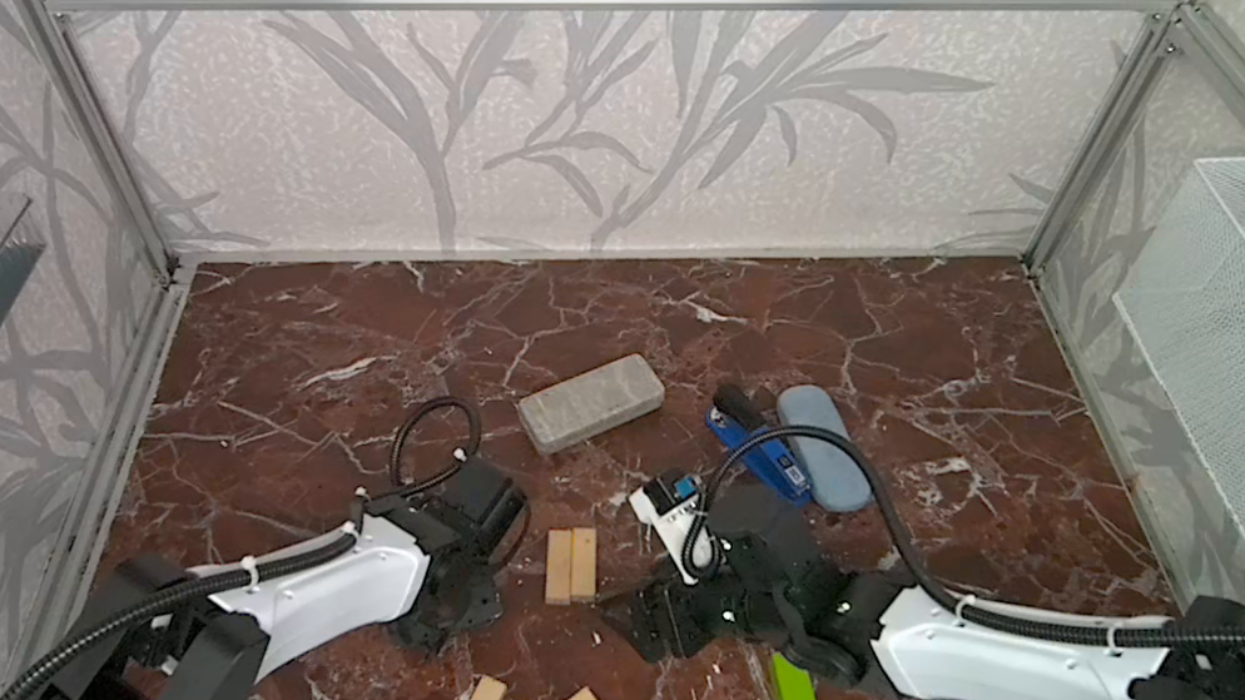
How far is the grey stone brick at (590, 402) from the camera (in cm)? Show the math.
Real size ≈ 17.0 cm
Endpoints: (524, 432), (657, 373)
Size in the image = √((657 − 524)² + (432 − 373)²) = 145 px
Focal length ≈ 920 px
Distance from the camera = focal length × real size ÷ size in the image = 920 × 17.0 ÷ 145 = 107.9 cm
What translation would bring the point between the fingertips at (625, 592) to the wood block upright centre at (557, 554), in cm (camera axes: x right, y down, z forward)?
-6.4, -1.4, 9.4
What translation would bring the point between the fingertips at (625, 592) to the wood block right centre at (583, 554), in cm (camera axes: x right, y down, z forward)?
-3.8, -1.4, 9.7
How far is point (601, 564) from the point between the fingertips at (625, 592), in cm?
10.0
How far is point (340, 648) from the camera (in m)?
0.902
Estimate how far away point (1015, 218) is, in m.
1.243
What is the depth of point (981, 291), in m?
1.213
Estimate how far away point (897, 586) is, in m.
0.644
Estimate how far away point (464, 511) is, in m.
0.742
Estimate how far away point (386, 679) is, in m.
0.882
